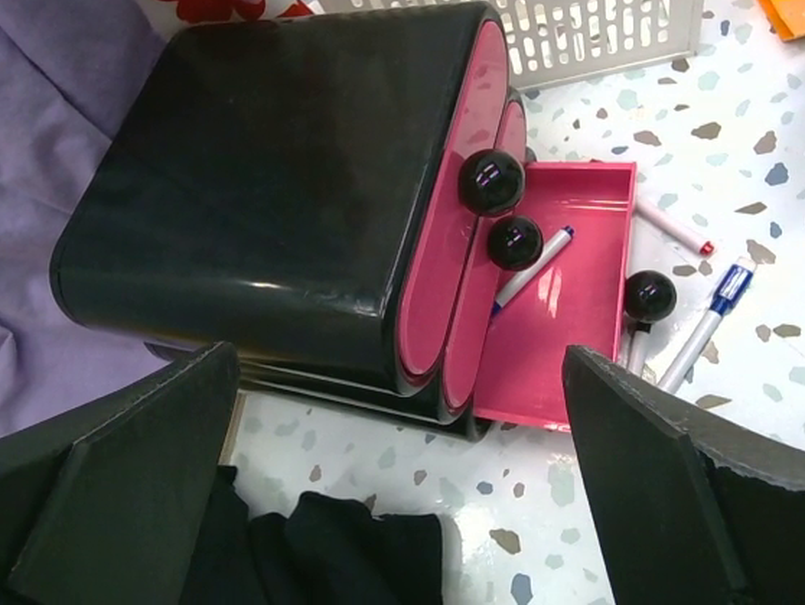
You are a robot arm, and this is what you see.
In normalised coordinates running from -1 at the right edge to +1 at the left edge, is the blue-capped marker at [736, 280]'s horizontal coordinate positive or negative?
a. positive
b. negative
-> b.
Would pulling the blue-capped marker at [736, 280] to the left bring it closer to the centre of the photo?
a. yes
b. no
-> a.
